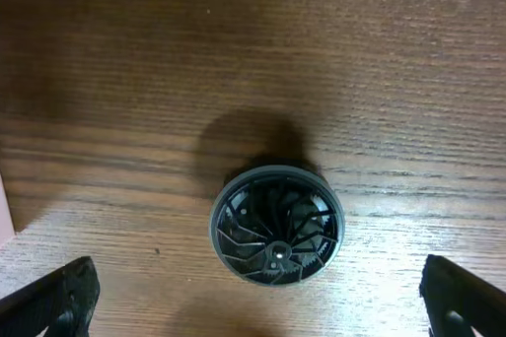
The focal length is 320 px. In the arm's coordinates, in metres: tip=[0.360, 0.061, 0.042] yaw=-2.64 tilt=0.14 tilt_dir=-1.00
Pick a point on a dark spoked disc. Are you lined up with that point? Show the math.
Dark spoked disc: at (277, 227)
Where the gripper would land: (252, 230)
Gap right in the picture ~ 0.010 m
Gap up in the picture ~ 0.001 m
Picture right, in the arm's axes = (cos(yaw), sin(yaw)) = (cos(-2.64), sin(-2.64)) = (-0.877, -0.481)
Picture up, in the arm's axes = (-sin(yaw), cos(yaw)) = (0.481, -0.877)
Move = gap right * picture right + gap up * picture up = 0.010 * (-0.877, -0.481) + 0.001 * (0.481, -0.877) = (-0.008, -0.006) m
New position = tip + move = (0.360, 0.061) + (-0.008, -0.006) = (0.352, 0.055) m
Distance to move = sqrt((-0.008)**2 + (-0.006)**2) = 0.010 m
Lined up (within 0.02 m)? 0.010 < 0.02, so yes
